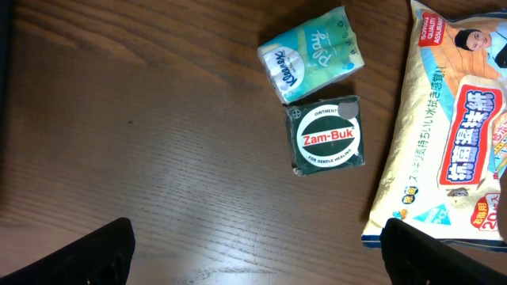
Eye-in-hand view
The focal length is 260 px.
Input: Compute the x-y correction (tool frame, no approach) needed to point the gripper at the green packet at (310, 56).
Output: 1.7 inches to the right and 1.7 inches up to line up with the green packet at (310, 56).
Input: the depth at the green packet at (310, 56)?
Output: Around 8.0 inches.
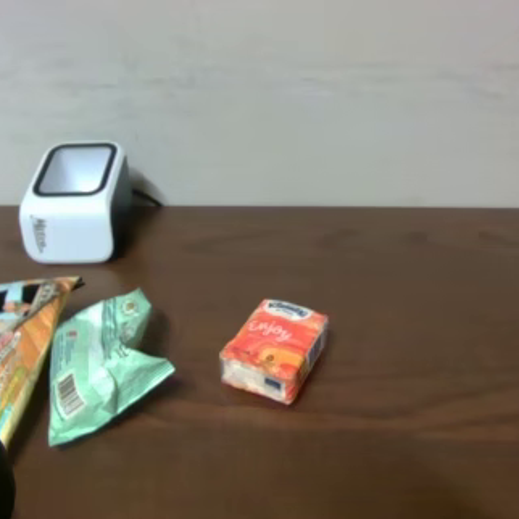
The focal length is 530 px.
Input: the depth at the green packet at (105, 373)?
Output: Around 12.2 inches.
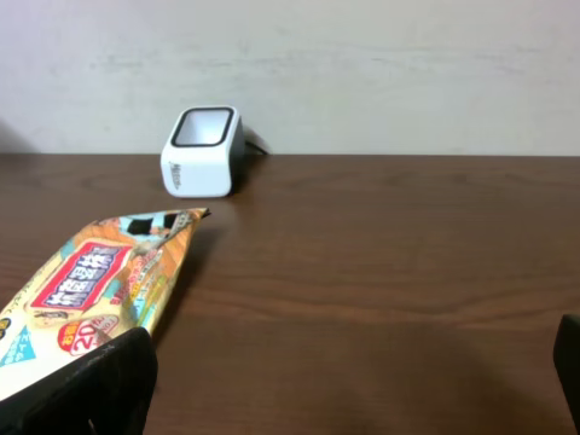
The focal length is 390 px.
Input: the depth at the packet at (97, 294)?
Output: Around 11.8 inches.
